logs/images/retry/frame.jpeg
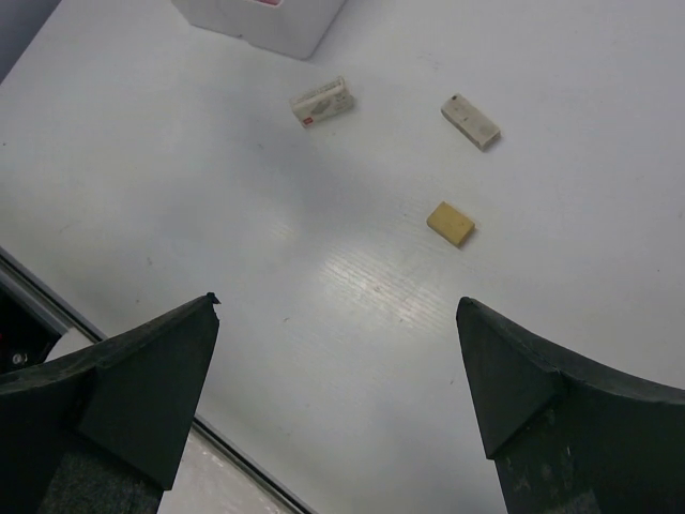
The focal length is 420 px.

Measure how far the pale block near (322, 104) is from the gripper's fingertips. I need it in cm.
28.5
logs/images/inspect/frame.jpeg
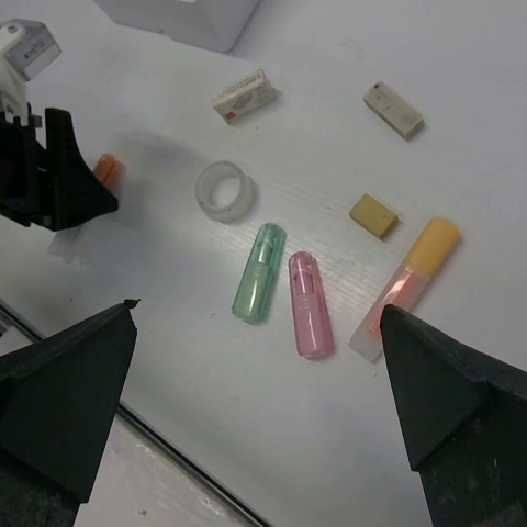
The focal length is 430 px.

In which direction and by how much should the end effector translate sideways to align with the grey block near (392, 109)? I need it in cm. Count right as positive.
+10.2
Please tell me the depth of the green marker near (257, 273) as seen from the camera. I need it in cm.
35.8
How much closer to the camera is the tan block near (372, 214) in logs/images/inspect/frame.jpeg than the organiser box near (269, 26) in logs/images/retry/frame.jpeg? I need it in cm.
6.8
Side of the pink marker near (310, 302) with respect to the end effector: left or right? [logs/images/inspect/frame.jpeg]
right
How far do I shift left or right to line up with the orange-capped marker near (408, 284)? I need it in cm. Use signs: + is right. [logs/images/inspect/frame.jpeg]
+10.4
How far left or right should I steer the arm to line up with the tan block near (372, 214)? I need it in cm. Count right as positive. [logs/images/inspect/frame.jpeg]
+8.2
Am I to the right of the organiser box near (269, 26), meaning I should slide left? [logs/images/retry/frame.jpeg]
yes
